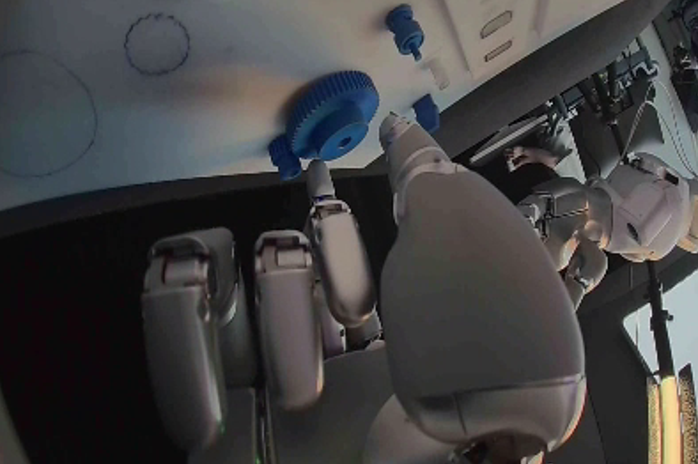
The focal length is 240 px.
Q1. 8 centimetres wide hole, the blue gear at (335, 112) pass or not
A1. yes

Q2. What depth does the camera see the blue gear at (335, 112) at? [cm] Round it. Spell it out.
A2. thirteen centimetres

